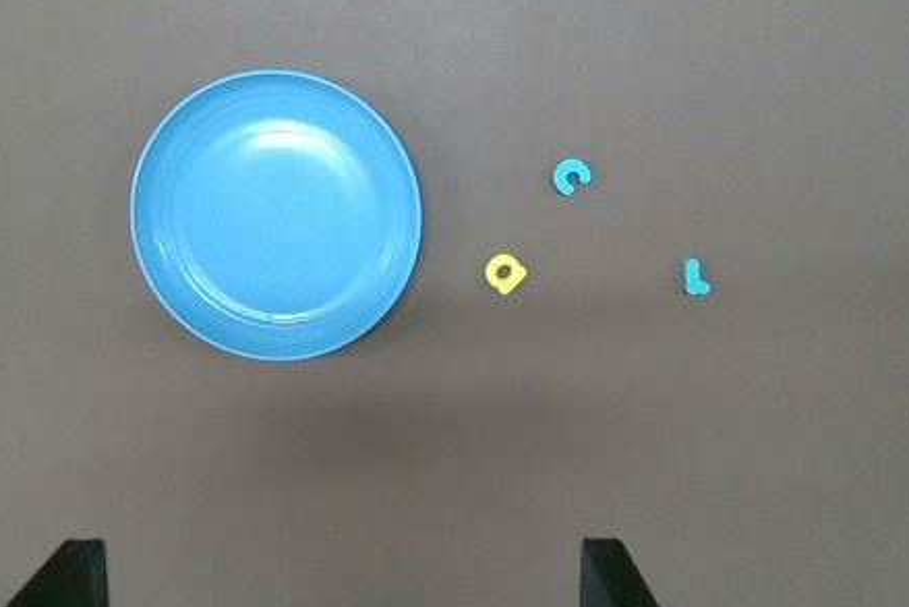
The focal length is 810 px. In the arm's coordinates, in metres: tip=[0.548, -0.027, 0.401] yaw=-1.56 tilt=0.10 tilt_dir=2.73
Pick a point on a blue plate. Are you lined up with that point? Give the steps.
Blue plate: at (274, 206)
Going straight down, the gripper lands at: (405, 242)
Error right in the image ≈ -0.092 m
Error up in the image ≈ 0.025 m
Image right, in the arm's axes = (cos(yaw), sin(yaw)) = (cos(-1.56), sin(-1.56)) = (0.011, -1.000)
Image up, in the arm's axes = (-sin(yaw), cos(yaw)) = (1.000, 0.011)
Move = error right * image right + error up * image up = -0.092 * (0.011, -1.000) + 0.025 * (1.000, 0.011) = (0.024, 0.092) m
New position = tip + move = (0.548, -0.027) + (0.024, 0.092) = (0.572, 0.065) m
Length of the move = sqrt(0.024^2 + 0.092^2) = 0.095 m
Lined up (within 0.02 m)? 0.095 >= 0.02, so no
